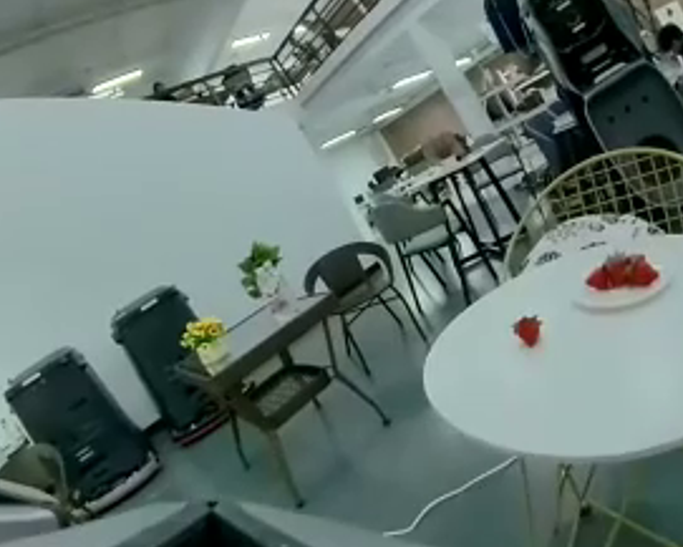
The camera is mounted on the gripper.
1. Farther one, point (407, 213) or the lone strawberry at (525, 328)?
point (407, 213)
